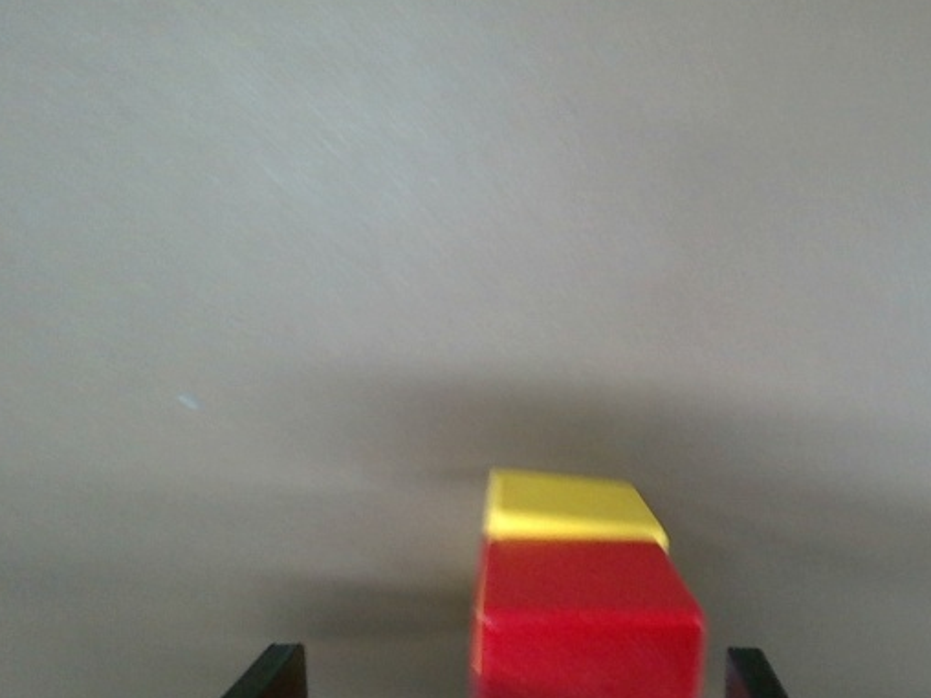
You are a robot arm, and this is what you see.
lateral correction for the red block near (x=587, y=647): Right.
